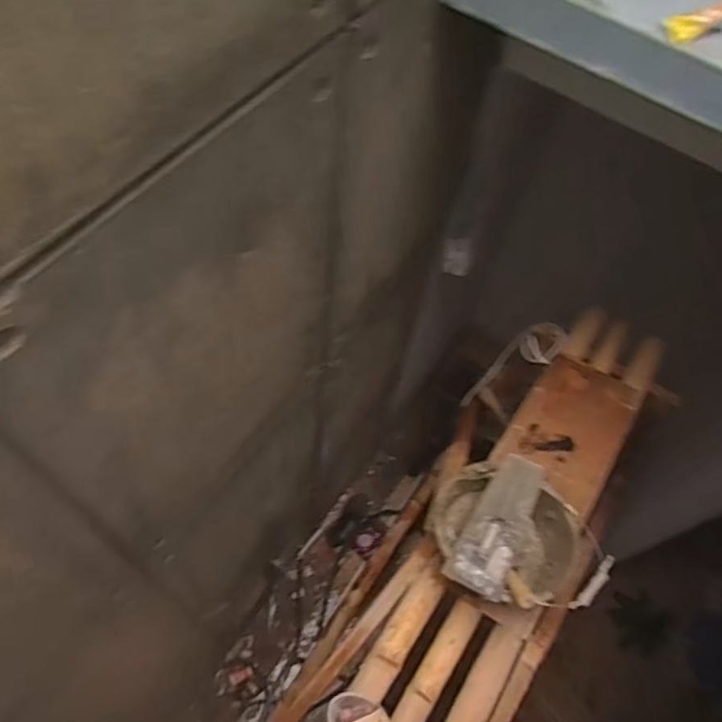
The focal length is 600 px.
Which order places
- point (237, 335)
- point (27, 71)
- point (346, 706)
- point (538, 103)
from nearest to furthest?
1. point (27, 71)
2. point (237, 335)
3. point (346, 706)
4. point (538, 103)

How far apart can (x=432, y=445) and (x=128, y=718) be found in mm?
1458

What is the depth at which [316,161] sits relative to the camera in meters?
0.907

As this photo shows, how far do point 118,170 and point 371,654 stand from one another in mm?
1052

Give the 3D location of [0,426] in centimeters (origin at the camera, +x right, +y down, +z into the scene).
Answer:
(-37.7, 6.9, 63.2)

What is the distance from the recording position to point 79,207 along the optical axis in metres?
0.564

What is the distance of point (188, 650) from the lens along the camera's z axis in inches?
83.50

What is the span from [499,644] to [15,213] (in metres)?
1.161

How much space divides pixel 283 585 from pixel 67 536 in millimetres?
1907

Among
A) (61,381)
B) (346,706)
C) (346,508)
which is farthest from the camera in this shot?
(346,508)

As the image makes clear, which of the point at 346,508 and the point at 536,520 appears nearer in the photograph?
the point at 536,520

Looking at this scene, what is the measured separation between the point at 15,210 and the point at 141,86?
15.5 centimetres

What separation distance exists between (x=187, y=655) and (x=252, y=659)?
16.57 inches

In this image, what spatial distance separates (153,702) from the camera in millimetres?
1967

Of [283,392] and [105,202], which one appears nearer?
[105,202]

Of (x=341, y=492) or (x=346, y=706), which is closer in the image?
(x=346, y=706)

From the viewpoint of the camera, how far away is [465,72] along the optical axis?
1319 mm

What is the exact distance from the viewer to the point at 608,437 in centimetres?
145.4

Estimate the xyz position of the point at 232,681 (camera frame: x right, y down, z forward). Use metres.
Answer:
(-0.525, 1.309, 2.430)

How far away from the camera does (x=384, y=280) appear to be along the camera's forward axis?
1.596 m

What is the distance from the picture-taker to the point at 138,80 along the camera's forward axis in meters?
0.541

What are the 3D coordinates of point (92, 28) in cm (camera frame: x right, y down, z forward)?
(-20.8, -25.7, 47.7)

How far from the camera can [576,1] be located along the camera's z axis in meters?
0.856
